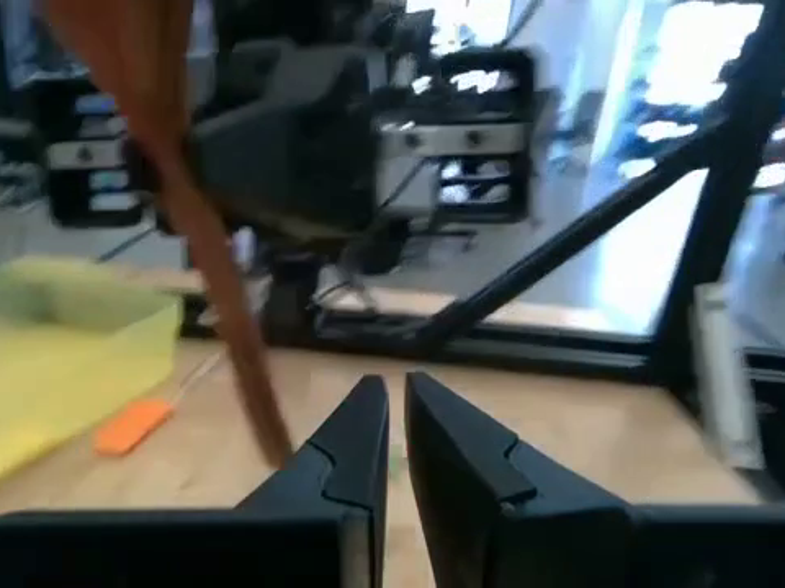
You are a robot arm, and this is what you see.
(1) For alignment with the spoon located at (198, 229), how should the TCP move sideways and vertically in the tool frame? Reply in plain English.
Solution: 0.044 meters left and 0.028 meters up to line up with the spoon located at (198, 229).
(2) Still short of the spoon located at (198, 229) after the jaws advance 0.042 meters straight ahead? Reply YES or NO.
Solution: NO
